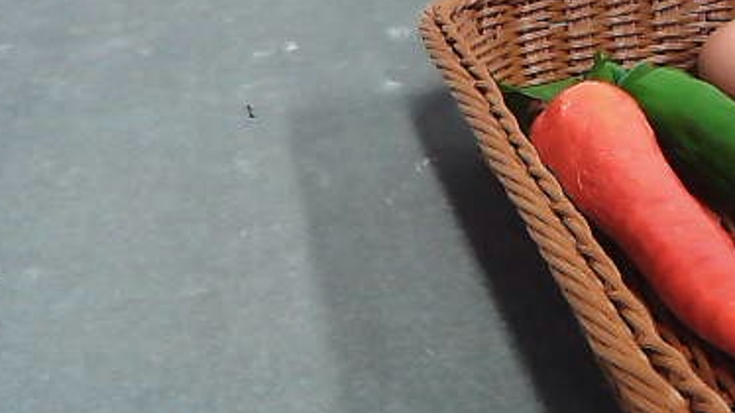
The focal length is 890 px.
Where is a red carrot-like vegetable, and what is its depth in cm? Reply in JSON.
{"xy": [592, 136], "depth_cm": 32.2}
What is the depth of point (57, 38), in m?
0.595
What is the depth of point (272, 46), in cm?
54.5
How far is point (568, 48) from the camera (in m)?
0.418
